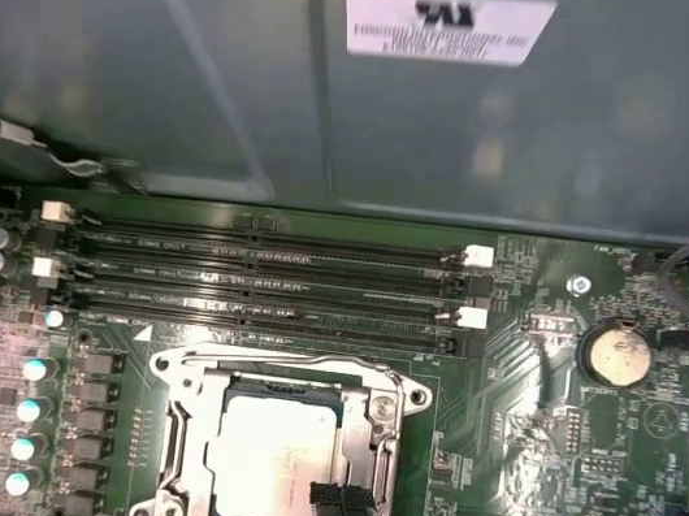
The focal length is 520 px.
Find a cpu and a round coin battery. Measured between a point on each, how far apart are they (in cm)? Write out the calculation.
Cpu: pixel (274, 458), depth ~ 17.8 cm
Round coin battery: pixel (612, 355), depth ~ 17.5 cm
Difference in the image plane ~ 12.2 cm
Depth difference = 17.8 - 17.5 = 0.3 cm
Distance = sqrt(difference in the image plane**2 + depth difference**2) = sqrt(12.2**2 + 0.3**2) = 12.2 cm
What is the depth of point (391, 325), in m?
0.18
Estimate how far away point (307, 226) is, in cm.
19.0
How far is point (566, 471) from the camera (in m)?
0.18
